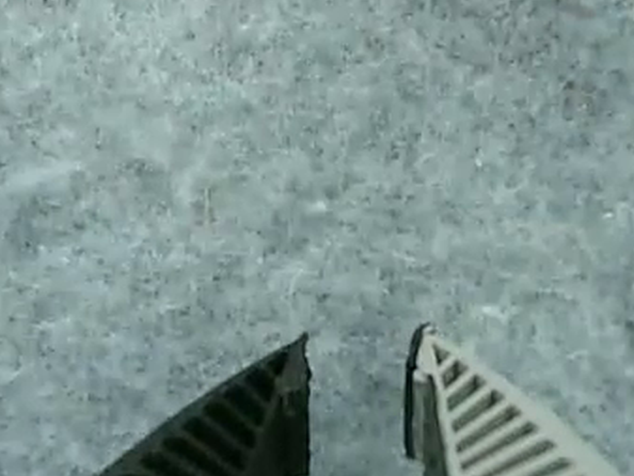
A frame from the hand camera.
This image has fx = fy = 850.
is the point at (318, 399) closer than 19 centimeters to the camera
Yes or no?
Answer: yes
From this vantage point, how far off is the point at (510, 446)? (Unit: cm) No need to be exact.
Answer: 10 centimeters
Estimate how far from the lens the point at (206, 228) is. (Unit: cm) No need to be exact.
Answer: 13 centimeters
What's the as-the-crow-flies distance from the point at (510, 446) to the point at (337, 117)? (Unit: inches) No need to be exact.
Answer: 2 inches
